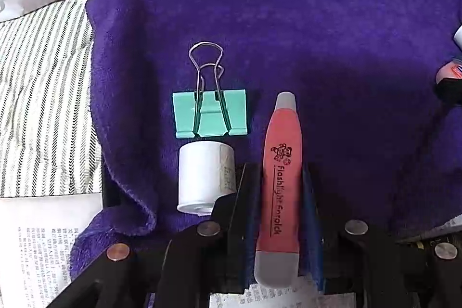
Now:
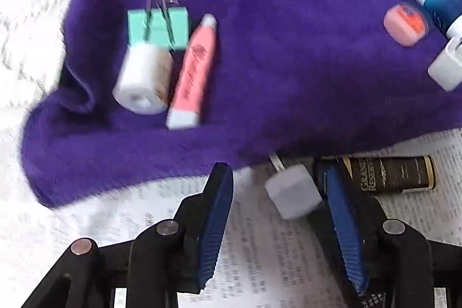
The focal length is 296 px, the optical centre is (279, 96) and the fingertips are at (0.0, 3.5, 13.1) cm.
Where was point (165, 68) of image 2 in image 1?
[229, 169]
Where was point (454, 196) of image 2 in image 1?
out of view
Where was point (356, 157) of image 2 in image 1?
[426, 238]
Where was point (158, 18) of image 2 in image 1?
[210, 99]
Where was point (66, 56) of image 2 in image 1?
[104, 154]
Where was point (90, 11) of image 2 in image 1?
[121, 89]
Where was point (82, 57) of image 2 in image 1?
[127, 158]
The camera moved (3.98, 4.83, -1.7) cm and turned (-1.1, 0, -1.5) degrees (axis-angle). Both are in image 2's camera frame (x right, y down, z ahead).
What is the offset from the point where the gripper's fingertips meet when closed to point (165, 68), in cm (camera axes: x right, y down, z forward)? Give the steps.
Same point in image 1: (229, 169)
Lens distortion: small
Corrected for the turn = (229, 169) rotated by (1.1, 0, 1.5) degrees = (227, 162)
Parallax in y = 162 - 68 = 94 px
Pixels from centre = 162 - 96 = 66 px
Depth = (focal length * move down - pixels from centre * move ahead) / parallax = (296 * 4.83 - 66 * (-1.7)) / 94 = (1429.68 - (-112.2)) / 94 = 1541.88 / 94 = 16.4 cm
Right of the camera ≈ -6.7 cm
Down from the camera ≈ -1.6 cm
Offset = (right, down, depth) - fingertips = (-6.7, -1.6, 16.4) - (0.0, 3.5, 13.1) = (-6.7, -5.1, 3.3) cm
Between the fingers? no
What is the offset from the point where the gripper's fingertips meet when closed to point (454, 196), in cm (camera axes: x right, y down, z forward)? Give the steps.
Same point in image 1: out of view, so can't triangulate
Estimated depth ≈ 16.4 cm
Right of the camera ≈ 11.6 cm
Down from the camera ≈ 6.7 cm
Offset = (right, down, depth) - fingertips = (11.6, 6.7, 16.4) - (0.0, 3.5, 13.1) = (11.6, 3.2, 3.3) cm
Between the fingers? no
